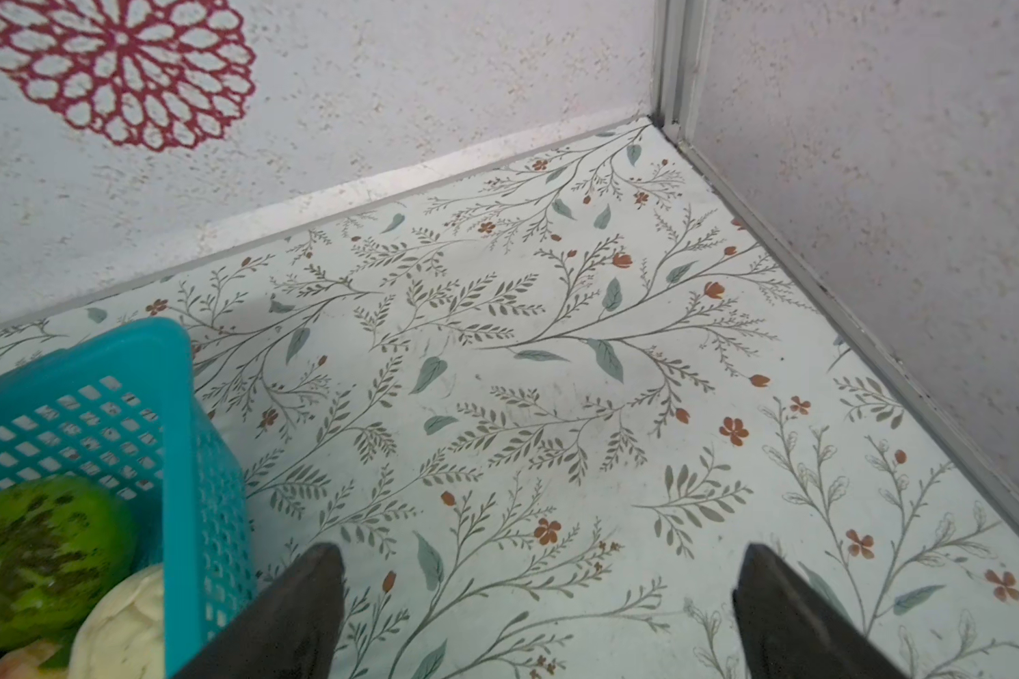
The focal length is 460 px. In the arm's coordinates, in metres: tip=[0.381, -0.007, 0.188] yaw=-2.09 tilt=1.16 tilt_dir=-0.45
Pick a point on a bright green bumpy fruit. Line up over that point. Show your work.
Bright green bumpy fruit: pixel (37, 554)
Spot straight below the gripper: (589, 653)
Offset right in the picture: about -0.257 m
Offset up in the picture: about 0.035 m
Picture right, in the arm's axes = (cos(yaw), sin(yaw)) = (cos(-2.09), sin(-2.09)) = (-0.496, -0.868)
Picture up, in the arm's axes = (-sin(yaw), cos(yaw)) = (0.868, -0.496)
Move = offset right * picture right + offset up * picture up = -0.257 * (-0.496, -0.868) + 0.035 * (0.868, -0.496) = (0.158, 0.206) m
Target = tip + move = (0.381, -0.007) + (0.158, 0.206) = (0.539, 0.199) m
Distance to move = sqrt(0.158^2 + 0.206^2) = 0.260 m
Lined up before the move (within 0.02 m)? 0.260 >= 0.02, so no
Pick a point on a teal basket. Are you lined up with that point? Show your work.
Teal basket: pixel (97, 412)
Spot straight below the gripper: (589, 653)
Offset right in the picture: about -0.263 m
Offset up in the picture: about 0.102 m
Picture right, in the arm's axes = (cos(yaw), sin(yaw)) = (cos(-2.09), sin(-2.09)) = (-0.496, -0.868)
Picture up, in the arm's axes = (-sin(yaw), cos(yaw)) = (0.868, -0.496)
Move = offset right * picture right + offset up * picture up = -0.263 * (-0.496, -0.868) + 0.102 * (0.868, -0.496) = (0.219, 0.178) m
Target = tip + move = (0.381, -0.007) + (0.219, 0.178) = (0.600, 0.171) m
Distance to move = sqrt(0.219^2 + 0.178^2) = 0.282 m
Lined up (within 0.02 m)? 0.282 >= 0.02, so no
